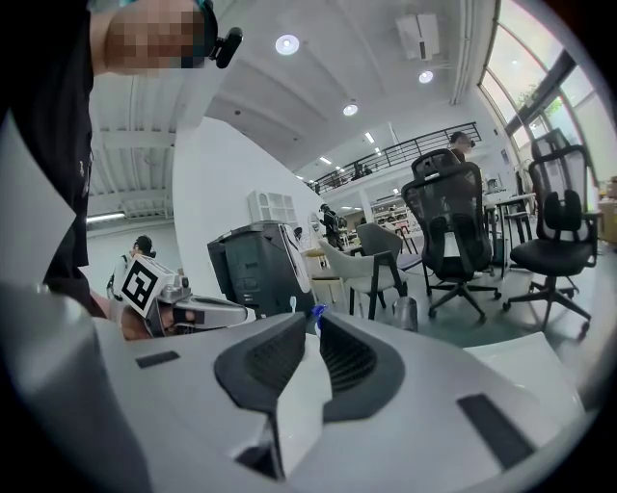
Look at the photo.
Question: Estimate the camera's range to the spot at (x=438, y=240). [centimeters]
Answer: It's 80.5 centimeters away.

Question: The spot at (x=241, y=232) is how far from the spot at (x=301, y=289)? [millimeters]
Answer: Estimated: 776 millimeters.

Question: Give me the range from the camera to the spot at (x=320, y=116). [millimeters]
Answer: The camera is 5066 millimeters from the spot at (x=320, y=116).

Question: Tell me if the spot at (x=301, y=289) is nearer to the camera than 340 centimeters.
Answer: Yep.

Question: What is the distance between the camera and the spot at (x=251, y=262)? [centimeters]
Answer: Roughly 114.9 centimeters.

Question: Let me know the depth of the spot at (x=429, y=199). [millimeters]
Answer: Maybe 767 millimeters.

